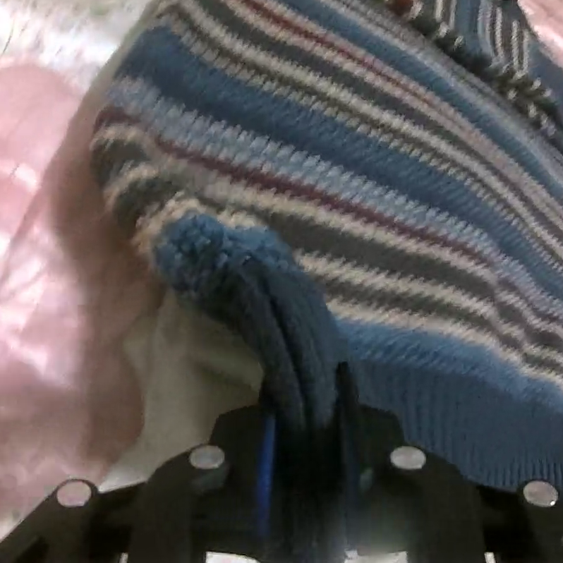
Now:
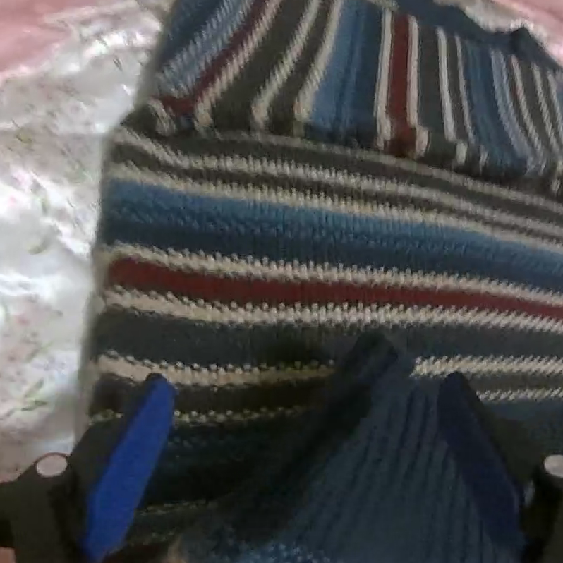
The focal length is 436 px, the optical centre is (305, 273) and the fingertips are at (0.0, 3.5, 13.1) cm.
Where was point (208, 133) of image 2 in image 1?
out of view
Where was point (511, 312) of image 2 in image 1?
[458, 135]
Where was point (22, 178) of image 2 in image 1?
out of view
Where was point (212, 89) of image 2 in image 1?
out of view
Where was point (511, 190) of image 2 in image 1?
[476, 78]
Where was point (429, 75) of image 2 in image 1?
out of view
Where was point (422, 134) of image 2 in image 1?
[417, 5]
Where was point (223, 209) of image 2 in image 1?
out of view
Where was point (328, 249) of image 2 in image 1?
[337, 29]
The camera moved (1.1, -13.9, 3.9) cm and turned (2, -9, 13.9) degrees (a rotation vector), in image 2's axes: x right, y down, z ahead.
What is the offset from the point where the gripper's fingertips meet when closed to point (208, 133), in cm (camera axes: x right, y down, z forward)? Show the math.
Same point in image 1: out of view, so can't triangulate
Depth by eye ≈ 20.8 cm
Right of the camera ≈ -4.9 cm
Down from the camera ≈ -7.1 cm
From the fingertips = (right, down, depth) − fingertips = (-4.9, -7.1, 20.8) − (0.0, 3.5, 13.1) = (-4.9, -10.6, 7.7) cm
Would closing now pinch that exact spot? no
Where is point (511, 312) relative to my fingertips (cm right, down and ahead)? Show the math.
Same point in image 1: (458, 135)
Lens distortion: too large to triangulate
Depth by eye ≈ 22.8 cm
Right of the camera ≈ 11.8 cm
Down from the camera ≈ 2.2 cm
From the fingertips = (right, down, depth) − fingertips = (11.8, 2.2, 22.8) − (0.0, 3.5, 13.1) = (11.8, -1.3, 9.7) cm
Would closing now pinch that exact spot? no
